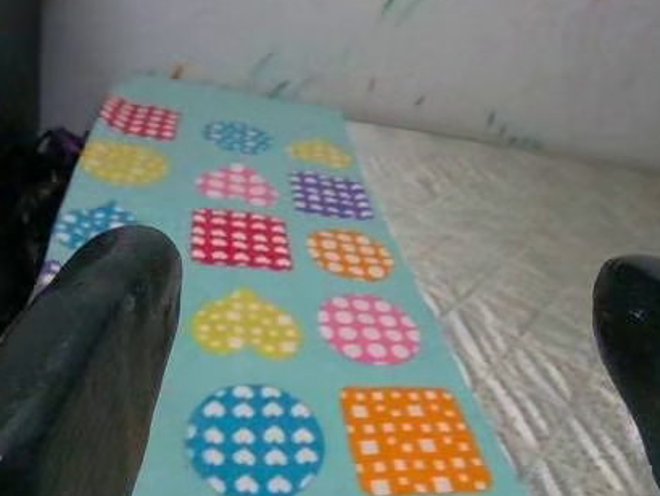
camera range to pixel (239,219) (metres): 0.95
pixel (528,276) observed depth (metres): 1.02
camera distance difference pixel (163,203) vs pixel (206,425) (metres): 0.31
